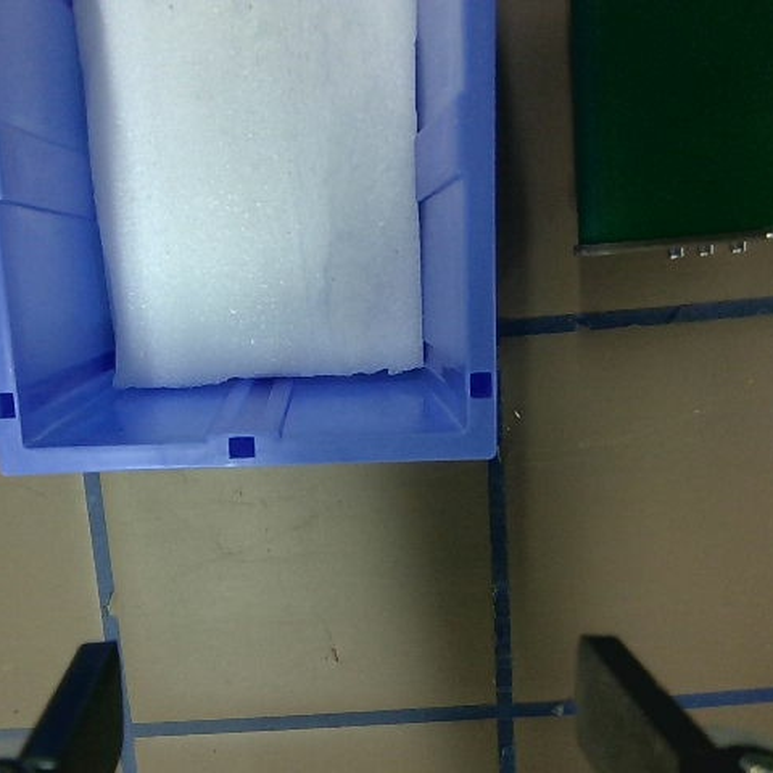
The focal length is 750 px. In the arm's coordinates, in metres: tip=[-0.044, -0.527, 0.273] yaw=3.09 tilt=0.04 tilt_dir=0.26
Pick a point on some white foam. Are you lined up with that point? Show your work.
White foam: at (253, 121)
Where the gripper would land: (326, 427)
Gap right in the picture ≈ -0.035 m
Gap up in the picture ≈ 0.165 m
Picture right, in the arm's axes = (cos(yaw), sin(yaw)) = (cos(3.09), sin(3.09)) = (-0.999, 0.052)
Picture up, in the arm's axes = (-sin(yaw), cos(yaw)) = (-0.052, -0.999)
Move = gap right * picture right + gap up * picture up = -0.035 * (-0.999, 0.052) + 0.165 * (-0.052, -0.999) = (0.026, -0.167) m
Goal = tip + move = (-0.044, -0.527) + (0.026, -0.167) = (-0.018, -0.694) m
Distance to move = sqrt(0.026^2 + (-0.167)^2) = 0.169 m
Lined up (within 0.02 m)? 0.169 >= 0.02, so no
